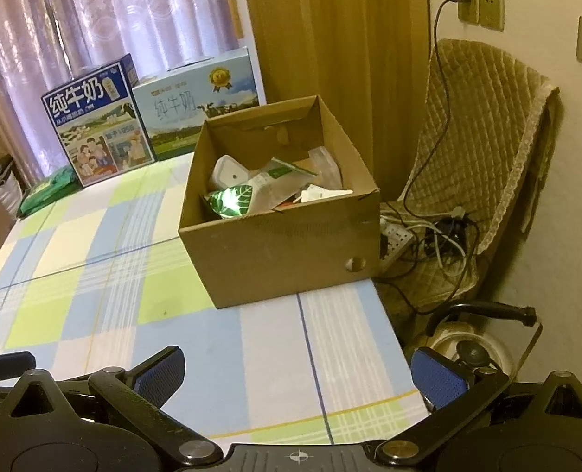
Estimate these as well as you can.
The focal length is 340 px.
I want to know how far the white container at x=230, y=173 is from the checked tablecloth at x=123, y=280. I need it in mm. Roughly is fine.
240 mm.

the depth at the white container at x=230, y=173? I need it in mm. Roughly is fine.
538 mm.

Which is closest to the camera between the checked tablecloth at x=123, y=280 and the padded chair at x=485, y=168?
The checked tablecloth.

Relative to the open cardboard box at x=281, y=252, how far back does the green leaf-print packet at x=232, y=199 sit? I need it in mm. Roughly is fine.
90 mm.

